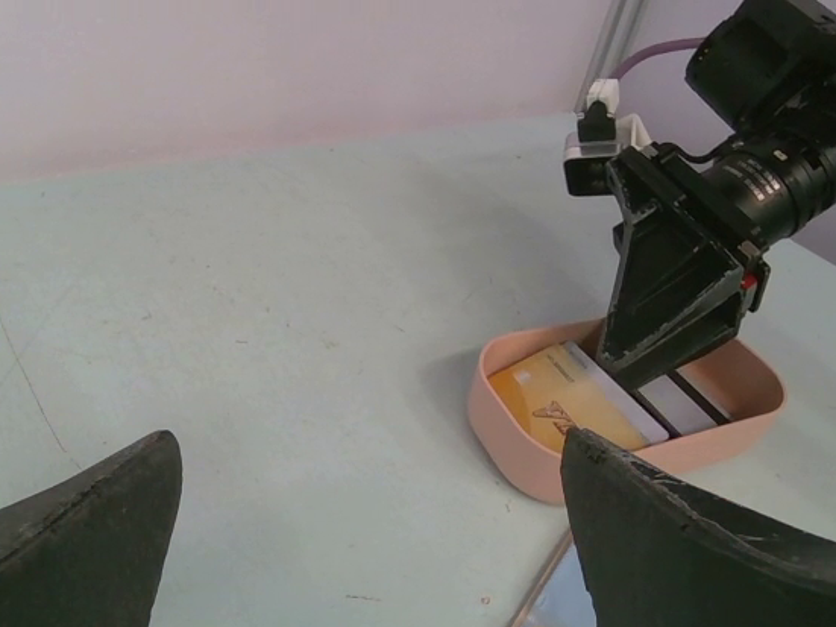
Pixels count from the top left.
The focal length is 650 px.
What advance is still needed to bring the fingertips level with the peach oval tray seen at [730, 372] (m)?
0.180 metres
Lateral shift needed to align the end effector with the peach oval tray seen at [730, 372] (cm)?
Right by 22.9 centimetres
